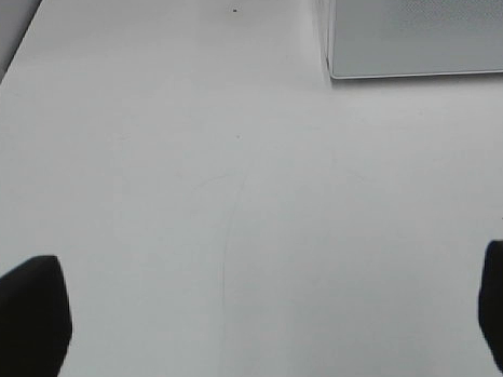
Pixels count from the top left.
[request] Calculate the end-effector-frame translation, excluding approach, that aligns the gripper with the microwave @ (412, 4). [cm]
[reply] 12.6 centimeters to the right, 4.1 centimeters up
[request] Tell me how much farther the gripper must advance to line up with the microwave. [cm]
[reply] ~38.8 centimeters
